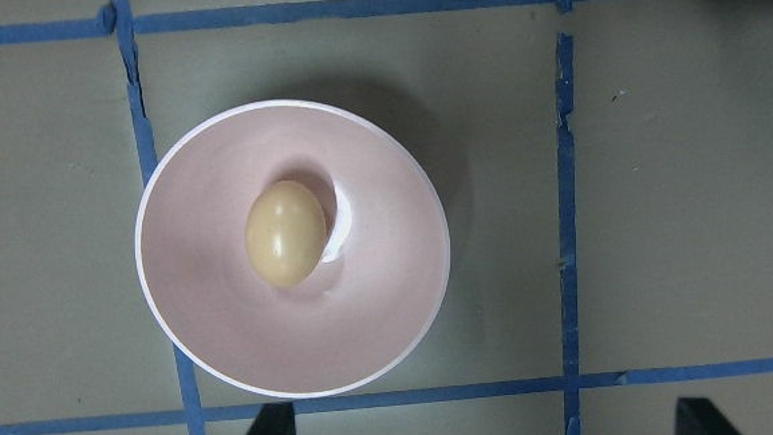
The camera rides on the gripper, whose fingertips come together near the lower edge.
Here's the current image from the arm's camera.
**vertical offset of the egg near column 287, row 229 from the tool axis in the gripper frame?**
up by 0.021 m

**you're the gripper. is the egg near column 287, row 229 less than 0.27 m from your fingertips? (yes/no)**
yes

